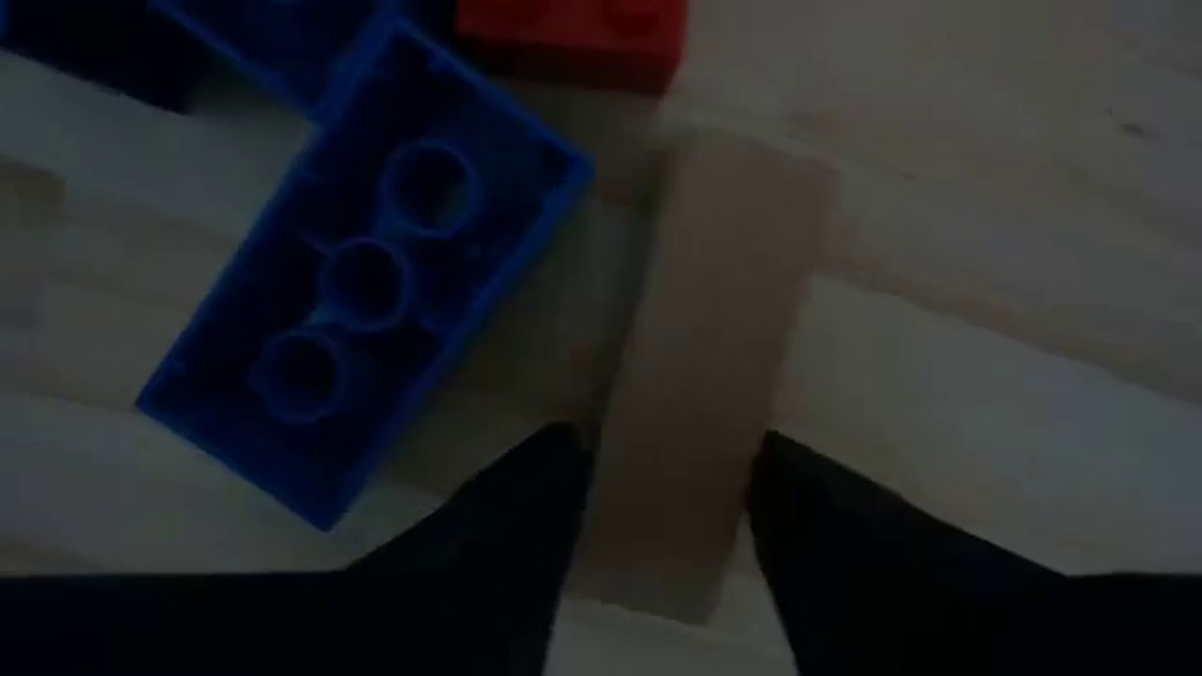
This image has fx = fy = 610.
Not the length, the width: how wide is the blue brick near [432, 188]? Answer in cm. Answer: 3.1
